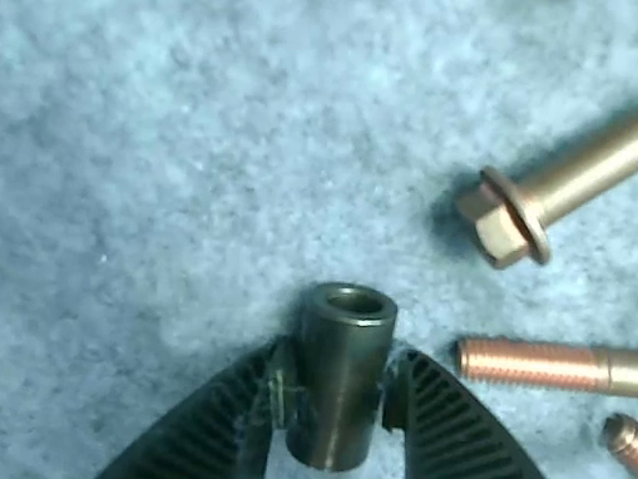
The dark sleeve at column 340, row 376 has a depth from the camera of 10.4 centimeters.
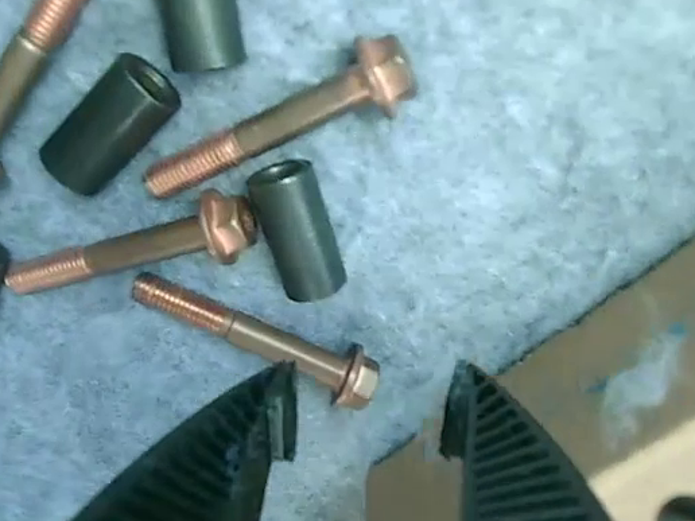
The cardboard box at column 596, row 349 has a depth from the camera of 16.3 centimeters.
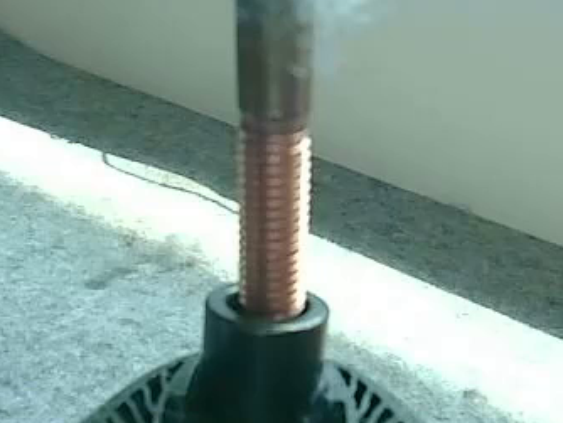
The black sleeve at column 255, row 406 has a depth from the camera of 10.8 centimeters.
